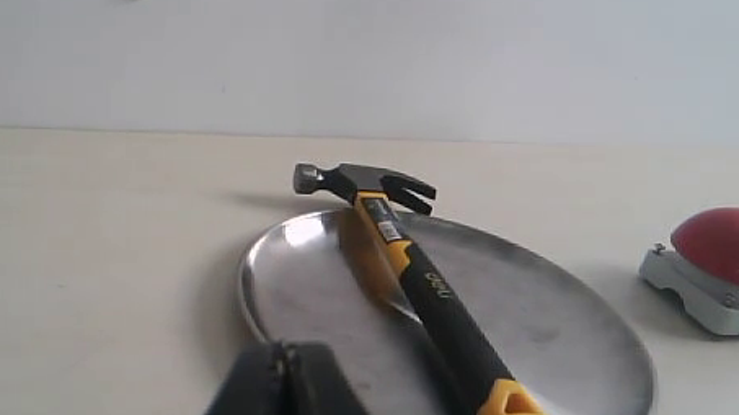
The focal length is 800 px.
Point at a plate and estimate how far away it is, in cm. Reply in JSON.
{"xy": [552, 329], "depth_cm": 52.9}
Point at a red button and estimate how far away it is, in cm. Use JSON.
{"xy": [733, 244], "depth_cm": 56.4}
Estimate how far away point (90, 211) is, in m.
0.57
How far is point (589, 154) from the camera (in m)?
0.86
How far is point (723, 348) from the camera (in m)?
0.56
